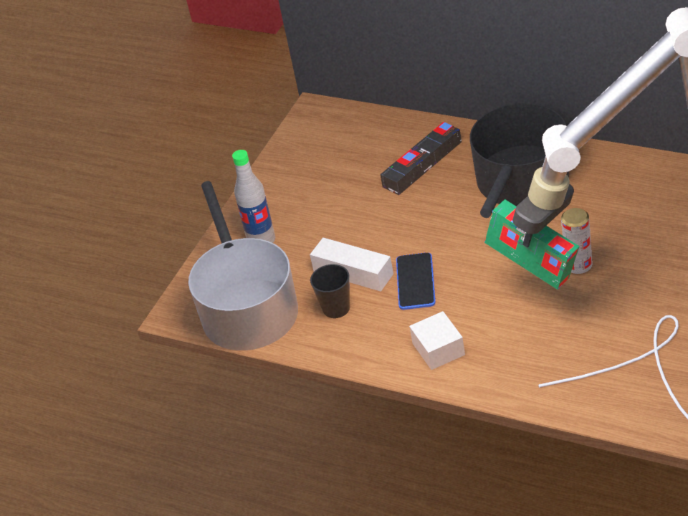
please estimate depth for the surface at <137, 433>
[A] 8.69 m [B] 4.24 m [C] 17.83 m
-> [B] 4.24 m
how far apart the can at <579, 236> and the surface at <137, 433>
[A] 1.56 m [B] 2.90 m
-> [A] 1.56 m
Which one is deeper in the image, the can at <579, 236> or the surface at <186, 252>?
[A] the can at <579, 236> [B] the surface at <186, 252>
-> [B] the surface at <186, 252>
How much distance separates the camera from the box at <421, 158>?
[A] 0.85 m [B] 3.47 m [C] 1.35 m [D] 2.17 m
-> [B] 3.47 m
The surface at <366, 214> — depth?
[A] 5.71 m [B] 3.43 m [C] 15.80 m [D] 9.49 m
-> [B] 3.43 m
